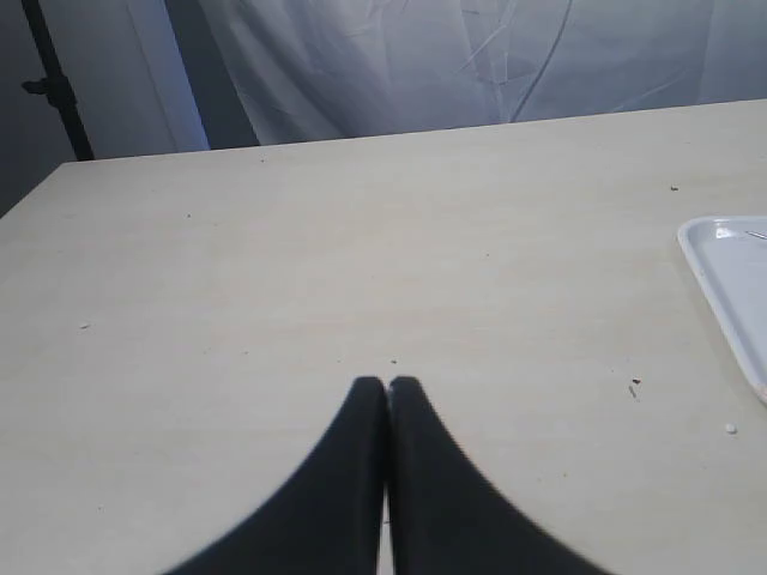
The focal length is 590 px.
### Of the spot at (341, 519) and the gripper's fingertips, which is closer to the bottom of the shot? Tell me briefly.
The spot at (341, 519) is nearer the bottom of the shot than the gripper's fingertips.

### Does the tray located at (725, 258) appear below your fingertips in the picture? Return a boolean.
False.

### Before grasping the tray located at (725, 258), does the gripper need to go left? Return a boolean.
false

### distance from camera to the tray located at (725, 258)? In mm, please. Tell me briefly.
Maybe 416 mm.

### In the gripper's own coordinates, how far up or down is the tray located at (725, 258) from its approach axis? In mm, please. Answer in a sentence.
Move the gripper 72 mm down.

